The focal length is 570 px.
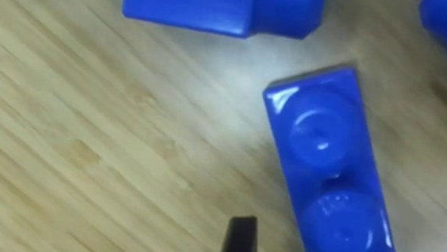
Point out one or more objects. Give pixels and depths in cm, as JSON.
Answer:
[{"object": "long blue block", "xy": [345, 226], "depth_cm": 16.7}]

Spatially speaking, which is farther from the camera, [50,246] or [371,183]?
[50,246]

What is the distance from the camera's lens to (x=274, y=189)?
0.206 meters

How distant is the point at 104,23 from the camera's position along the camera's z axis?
0.207m

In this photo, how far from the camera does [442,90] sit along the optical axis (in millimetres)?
192

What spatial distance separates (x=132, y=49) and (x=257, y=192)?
0.218 ft

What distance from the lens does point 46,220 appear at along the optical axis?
0.221 metres

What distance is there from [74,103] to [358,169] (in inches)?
4.06

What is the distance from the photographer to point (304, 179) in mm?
181

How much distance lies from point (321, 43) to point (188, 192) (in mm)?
72

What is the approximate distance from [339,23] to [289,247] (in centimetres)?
8.3

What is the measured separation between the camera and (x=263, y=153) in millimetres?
205

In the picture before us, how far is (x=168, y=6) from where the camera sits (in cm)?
17.0

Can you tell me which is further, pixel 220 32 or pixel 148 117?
pixel 148 117

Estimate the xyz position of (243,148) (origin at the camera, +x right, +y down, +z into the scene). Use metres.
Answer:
(0.008, 0.008, 0.206)

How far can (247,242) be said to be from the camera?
138 millimetres

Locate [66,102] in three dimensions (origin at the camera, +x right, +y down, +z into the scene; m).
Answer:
(-0.054, -0.008, 0.213)
